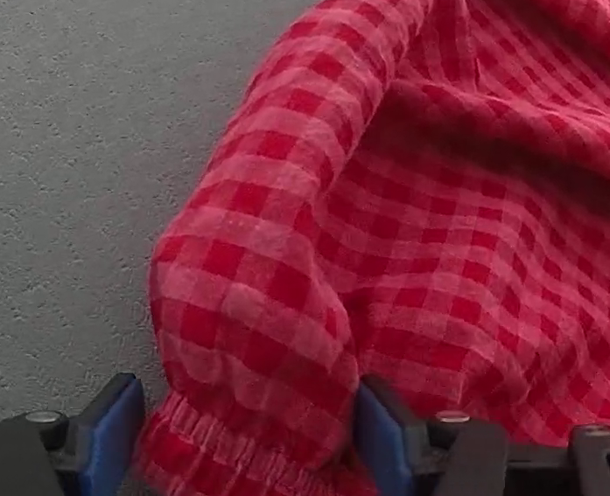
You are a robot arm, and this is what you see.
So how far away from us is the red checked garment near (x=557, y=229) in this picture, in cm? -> About 21 centimetres from the camera.
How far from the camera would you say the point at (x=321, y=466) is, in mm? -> Roughly 137 millimetres.
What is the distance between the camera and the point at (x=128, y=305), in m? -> The point at (x=128, y=305) sits about 0.18 metres away.
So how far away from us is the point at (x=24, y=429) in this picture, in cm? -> Somewhere near 9 centimetres.
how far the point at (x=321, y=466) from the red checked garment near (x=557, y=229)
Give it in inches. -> I get 5 inches.
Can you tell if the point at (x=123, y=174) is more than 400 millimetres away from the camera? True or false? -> False.
